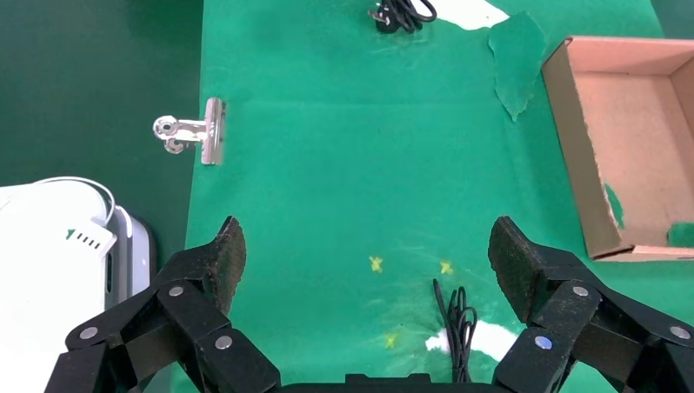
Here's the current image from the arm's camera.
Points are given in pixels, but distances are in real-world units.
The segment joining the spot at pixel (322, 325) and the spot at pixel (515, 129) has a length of 29.6 cm.
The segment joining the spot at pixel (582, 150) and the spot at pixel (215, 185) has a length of 37.2 cm.
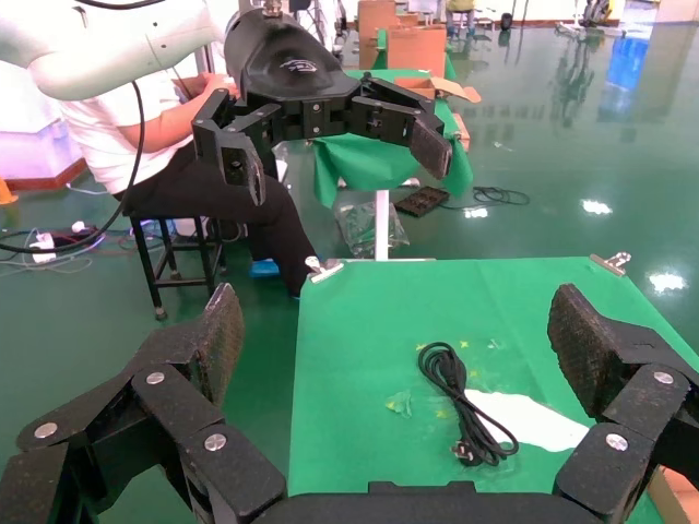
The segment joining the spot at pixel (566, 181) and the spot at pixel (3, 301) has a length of 280.8 cm.
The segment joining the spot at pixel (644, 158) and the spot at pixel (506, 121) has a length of 99.4 cm.
